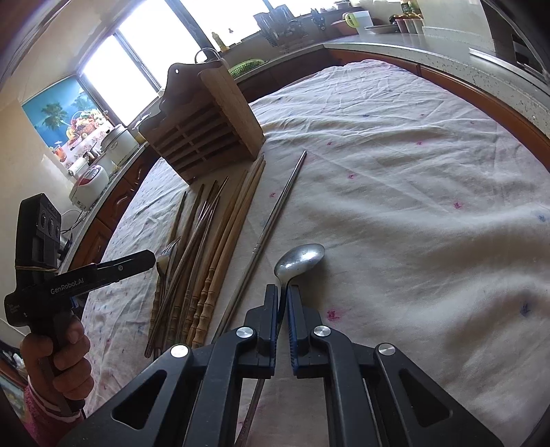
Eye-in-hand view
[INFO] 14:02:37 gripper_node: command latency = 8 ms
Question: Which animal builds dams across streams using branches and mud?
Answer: Beavers build dams out of branches and mud.

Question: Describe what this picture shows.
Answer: A black gripper reaches over a spoon on a pale cloth, with a bunch of long sticks, a wooden block and a kitchen counter beyond.

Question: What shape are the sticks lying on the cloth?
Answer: Long, thin and straight

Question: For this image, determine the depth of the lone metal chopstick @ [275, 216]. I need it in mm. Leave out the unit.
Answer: 169

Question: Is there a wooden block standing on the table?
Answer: Yes, a brown wooden block stands toward the far end of the table.

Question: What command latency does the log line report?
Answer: 8 ms

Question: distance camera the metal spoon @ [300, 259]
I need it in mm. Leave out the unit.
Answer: 122

